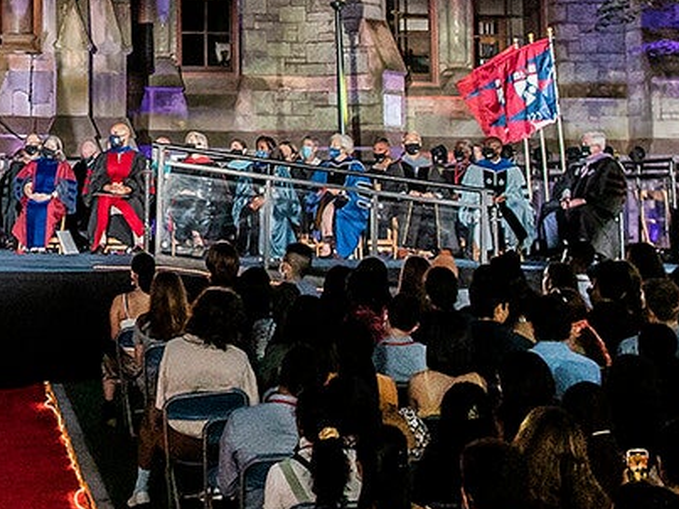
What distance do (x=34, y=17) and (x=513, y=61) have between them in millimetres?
8299

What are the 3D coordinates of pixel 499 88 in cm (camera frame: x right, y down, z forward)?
(201, -216, 1862)

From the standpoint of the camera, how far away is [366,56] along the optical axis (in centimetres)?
2459

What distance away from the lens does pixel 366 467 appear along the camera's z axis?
5368 mm

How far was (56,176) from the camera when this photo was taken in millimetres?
18777

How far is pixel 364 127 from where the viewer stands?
24542mm

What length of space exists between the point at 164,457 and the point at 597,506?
4.02m

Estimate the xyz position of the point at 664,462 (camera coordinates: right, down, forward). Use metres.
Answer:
(1.14, 0.74, 5.33)

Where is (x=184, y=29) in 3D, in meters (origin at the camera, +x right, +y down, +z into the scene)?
(-2.87, -4.17, 25.73)

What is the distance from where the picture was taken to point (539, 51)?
17.8 metres

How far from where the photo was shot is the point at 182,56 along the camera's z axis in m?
25.6

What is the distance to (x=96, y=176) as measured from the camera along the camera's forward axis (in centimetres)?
1872

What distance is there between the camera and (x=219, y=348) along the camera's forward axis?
8283 millimetres

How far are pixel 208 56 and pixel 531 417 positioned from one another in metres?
21.1

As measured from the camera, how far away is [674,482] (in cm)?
534
